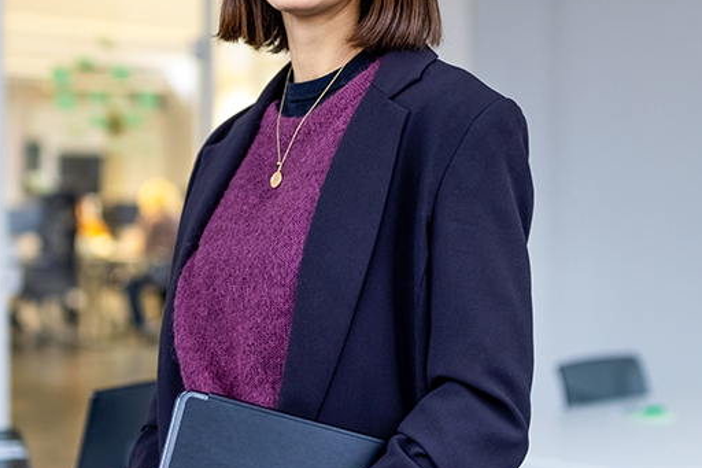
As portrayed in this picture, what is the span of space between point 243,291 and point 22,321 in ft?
14.3

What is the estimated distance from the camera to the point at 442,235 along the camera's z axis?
1272mm

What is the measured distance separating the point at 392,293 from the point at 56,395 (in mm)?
4466

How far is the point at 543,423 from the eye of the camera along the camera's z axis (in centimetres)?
373

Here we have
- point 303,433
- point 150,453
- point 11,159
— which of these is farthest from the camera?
point 11,159

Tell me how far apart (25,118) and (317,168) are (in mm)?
4330

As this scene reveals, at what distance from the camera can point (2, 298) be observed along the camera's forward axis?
536 cm

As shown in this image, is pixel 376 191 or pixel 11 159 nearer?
pixel 376 191

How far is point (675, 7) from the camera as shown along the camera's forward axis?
6.86 meters

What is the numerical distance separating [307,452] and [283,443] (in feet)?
0.08

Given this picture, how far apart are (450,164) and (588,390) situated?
2994 millimetres

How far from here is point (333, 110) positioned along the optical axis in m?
1.40

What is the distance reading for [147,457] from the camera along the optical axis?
1.54m

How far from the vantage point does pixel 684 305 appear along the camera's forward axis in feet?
22.6

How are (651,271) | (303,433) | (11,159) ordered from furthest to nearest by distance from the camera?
(651,271) > (11,159) > (303,433)

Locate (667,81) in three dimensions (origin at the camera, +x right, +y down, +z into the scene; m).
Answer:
(1.55, -0.75, 6.91)

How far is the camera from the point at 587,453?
326 centimetres

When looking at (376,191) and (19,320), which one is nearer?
(376,191)

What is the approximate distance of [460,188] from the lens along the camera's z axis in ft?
4.19

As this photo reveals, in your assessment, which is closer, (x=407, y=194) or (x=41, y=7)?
(x=407, y=194)

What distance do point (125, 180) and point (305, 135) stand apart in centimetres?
464

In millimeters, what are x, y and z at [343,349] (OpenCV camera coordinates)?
(-7, 107, 1295)

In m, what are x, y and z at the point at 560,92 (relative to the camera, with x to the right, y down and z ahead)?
(1.10, -0.74, 7.35)
